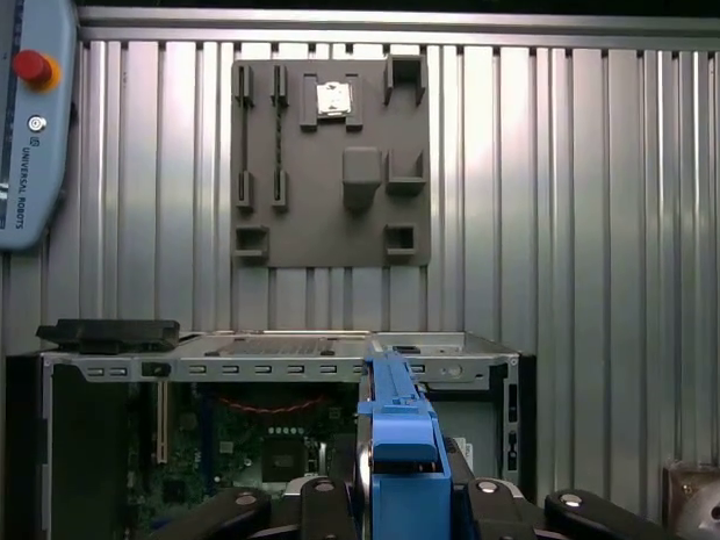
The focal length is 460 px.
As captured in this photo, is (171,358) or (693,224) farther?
(693,224)

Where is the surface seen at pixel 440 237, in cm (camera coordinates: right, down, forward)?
(8.6, -3.5, 49.0)

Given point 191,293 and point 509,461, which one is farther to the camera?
point 191,293

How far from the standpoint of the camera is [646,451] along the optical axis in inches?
19.06

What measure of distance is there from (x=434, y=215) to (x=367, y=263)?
89 millimetres

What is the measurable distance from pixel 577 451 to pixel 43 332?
50.8cm

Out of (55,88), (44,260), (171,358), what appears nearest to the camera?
(171,358)

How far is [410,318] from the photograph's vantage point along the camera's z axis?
0.483m

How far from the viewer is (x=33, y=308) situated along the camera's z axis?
0.478 meters

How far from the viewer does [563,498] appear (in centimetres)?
10.2

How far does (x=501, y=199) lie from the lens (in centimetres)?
49.2

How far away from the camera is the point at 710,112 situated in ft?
1.641

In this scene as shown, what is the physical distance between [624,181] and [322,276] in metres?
0.343

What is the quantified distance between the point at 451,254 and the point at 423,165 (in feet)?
0.328

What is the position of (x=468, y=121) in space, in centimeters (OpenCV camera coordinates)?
(11.7, -16.0, 49.3)

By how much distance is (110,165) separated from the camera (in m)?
0.485

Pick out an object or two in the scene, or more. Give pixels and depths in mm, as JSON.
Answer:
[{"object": "disk", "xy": [400, 434], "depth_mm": 120}]

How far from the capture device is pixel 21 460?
0.998ft
